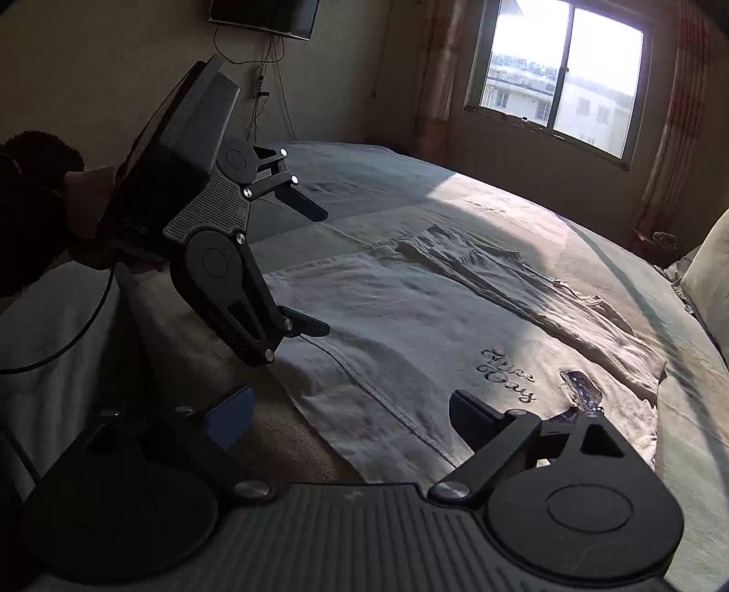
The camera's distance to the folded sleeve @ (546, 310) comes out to 0.44 metres.
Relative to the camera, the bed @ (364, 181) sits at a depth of 0.87 metres.
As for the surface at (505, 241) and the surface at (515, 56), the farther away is the surface at (515, 56).
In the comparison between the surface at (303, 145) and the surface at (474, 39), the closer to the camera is the surface at (303, 145).
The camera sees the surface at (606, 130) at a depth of 1.74 metres.
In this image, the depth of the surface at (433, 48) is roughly 2.05 metres.
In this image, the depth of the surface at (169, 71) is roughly 1.18 metres.
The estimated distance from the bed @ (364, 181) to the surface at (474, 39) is 2.35 metres.
